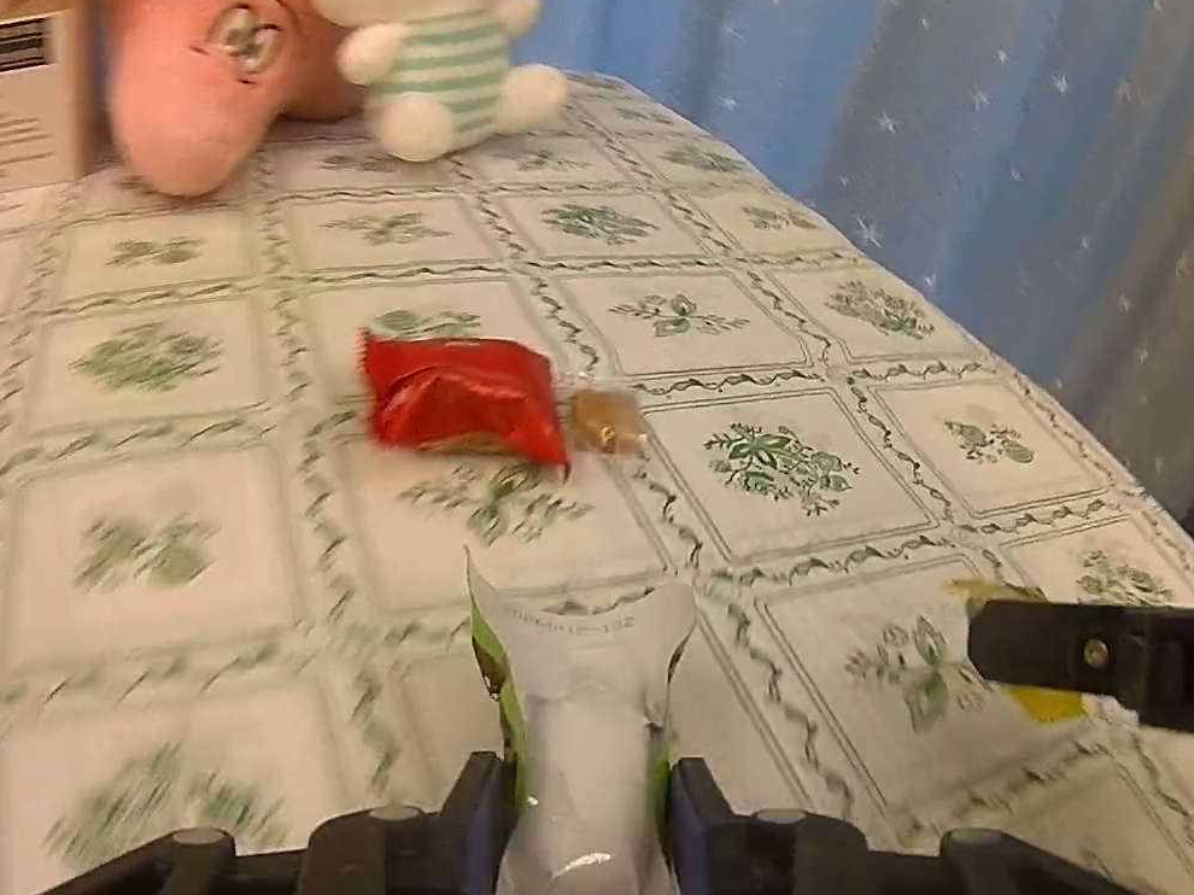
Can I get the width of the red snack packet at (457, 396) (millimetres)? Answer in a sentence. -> The width of the red snack packet at (457, 396) is 34 millimetres.
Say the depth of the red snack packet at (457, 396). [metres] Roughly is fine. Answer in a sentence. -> Relative to the camera, the red snack packet at (457, 396) sits at a depth of 0.25 metres.
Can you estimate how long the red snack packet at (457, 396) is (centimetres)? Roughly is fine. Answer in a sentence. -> The span of the red snack packet at (457, 396) along its longest direction is 5 centimetres.
